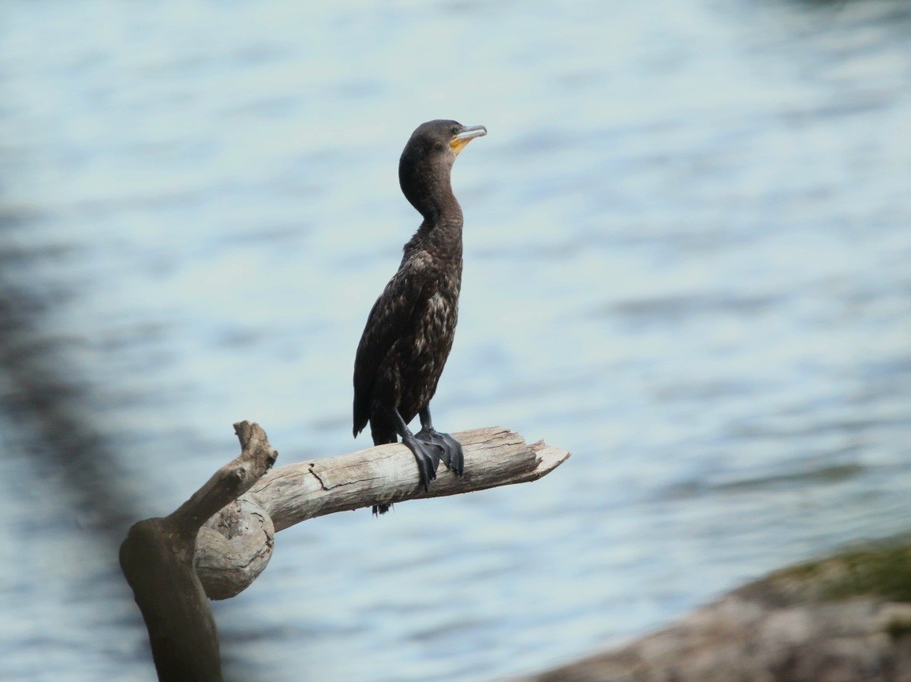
the weathered wood log @ (352, 489) camera range:
2.19 m
the cormorant camera range:
2.42 m
the spot at (436, 181) camera range:
2.41 m
the spot at (341, 489) camera range:
2.17 m
the spot at (51, 467) camera range:
1.00 m
the spot at (416, 320) camera range:
2.42 m
line length the cormorant @ (416, 306) to the weathered wood log @ (352, 489):
0.35 m
